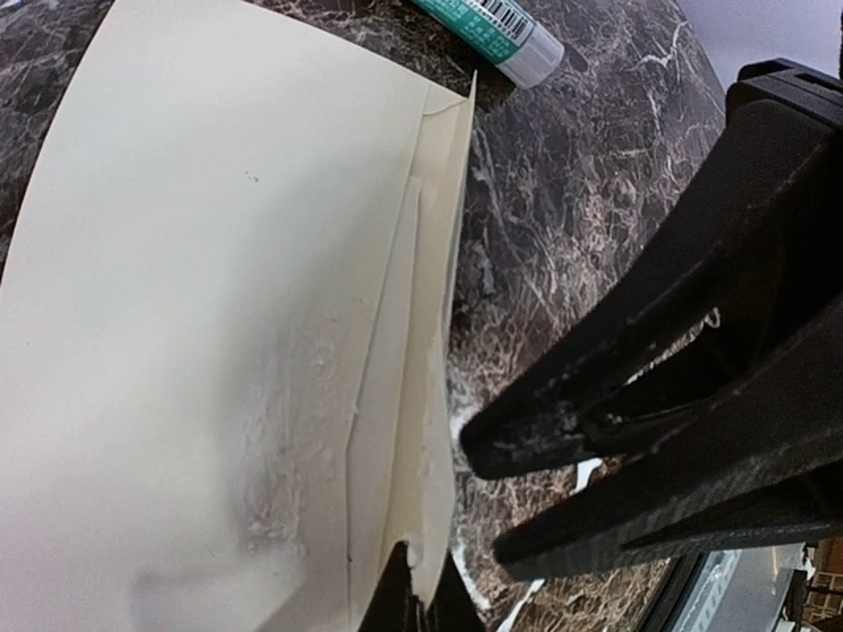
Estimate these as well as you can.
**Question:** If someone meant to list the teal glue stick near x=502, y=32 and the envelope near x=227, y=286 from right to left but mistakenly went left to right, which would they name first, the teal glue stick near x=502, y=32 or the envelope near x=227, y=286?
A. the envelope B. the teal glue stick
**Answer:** A

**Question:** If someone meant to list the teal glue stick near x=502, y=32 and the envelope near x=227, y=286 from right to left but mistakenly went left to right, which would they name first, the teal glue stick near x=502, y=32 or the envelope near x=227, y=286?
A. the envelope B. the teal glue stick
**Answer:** A

